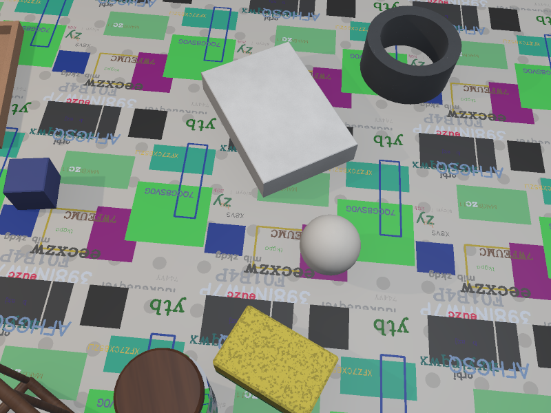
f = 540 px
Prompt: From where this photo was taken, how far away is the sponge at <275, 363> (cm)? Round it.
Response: 44 centimeters

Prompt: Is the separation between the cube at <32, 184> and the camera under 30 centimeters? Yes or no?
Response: no

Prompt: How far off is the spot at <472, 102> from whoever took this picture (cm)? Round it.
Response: 62 centimeters

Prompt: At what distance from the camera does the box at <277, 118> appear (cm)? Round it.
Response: 56 centimeters

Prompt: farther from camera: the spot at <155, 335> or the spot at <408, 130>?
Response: the spot at <408, 130>

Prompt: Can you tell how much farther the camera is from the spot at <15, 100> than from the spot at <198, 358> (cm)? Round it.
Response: 12 centimeters

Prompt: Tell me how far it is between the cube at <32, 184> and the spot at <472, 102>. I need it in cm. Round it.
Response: 48 centimeters

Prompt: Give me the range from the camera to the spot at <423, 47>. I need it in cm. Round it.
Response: 65 centimeters

